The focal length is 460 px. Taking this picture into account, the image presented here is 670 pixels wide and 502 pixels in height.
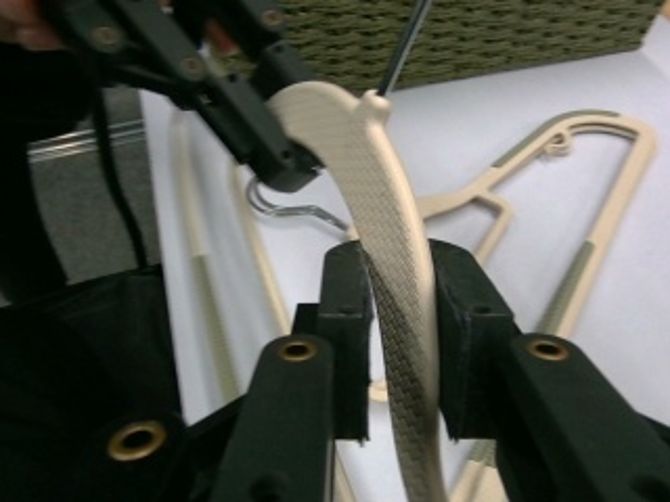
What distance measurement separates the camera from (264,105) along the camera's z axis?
140mm

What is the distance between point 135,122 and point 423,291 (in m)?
1.37

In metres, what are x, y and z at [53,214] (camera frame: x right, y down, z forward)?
(-0.706, -0.092, 1.169)

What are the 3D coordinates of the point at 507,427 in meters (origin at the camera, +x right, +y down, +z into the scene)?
(0.027, 0.027, 0.069)

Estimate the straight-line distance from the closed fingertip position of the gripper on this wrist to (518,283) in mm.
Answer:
171

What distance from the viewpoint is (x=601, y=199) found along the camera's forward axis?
0.964 feet

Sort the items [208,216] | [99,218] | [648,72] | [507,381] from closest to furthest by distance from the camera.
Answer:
[507,381], [208,216], [648,72], [99,218]

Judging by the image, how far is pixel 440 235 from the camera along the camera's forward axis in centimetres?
27.7

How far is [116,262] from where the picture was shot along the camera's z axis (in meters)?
1.07

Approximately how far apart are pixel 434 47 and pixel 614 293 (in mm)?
216

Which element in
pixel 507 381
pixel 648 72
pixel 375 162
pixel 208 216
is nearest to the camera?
pixel 507 381

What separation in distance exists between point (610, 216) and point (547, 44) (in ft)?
0.56

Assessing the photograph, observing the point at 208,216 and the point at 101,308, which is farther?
the point at 101,308

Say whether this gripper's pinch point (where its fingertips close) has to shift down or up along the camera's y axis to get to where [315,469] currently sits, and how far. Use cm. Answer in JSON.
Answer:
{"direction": "down", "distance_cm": 1.7}

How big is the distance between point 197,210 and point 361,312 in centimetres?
23.4

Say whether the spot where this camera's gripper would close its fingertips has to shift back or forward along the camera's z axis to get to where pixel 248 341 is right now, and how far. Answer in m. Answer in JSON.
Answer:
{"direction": "forward", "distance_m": 0.125}

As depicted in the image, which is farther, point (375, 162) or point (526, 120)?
point (526, 120)

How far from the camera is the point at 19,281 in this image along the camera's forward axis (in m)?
0.48

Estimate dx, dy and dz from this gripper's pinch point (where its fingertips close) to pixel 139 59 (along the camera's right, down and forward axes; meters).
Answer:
(-0.070, -0.062, 0.022)

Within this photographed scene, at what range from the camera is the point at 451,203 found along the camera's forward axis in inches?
11.24

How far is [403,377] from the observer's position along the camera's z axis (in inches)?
3.63

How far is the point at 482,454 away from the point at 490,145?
0.703 ft

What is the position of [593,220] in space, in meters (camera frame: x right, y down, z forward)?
(0.166, -0.019, 0.283)

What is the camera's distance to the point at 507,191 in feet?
0.98

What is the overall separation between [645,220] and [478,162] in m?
0.11

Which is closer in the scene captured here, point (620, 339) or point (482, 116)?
point (620, 339)

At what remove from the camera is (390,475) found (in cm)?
19.9
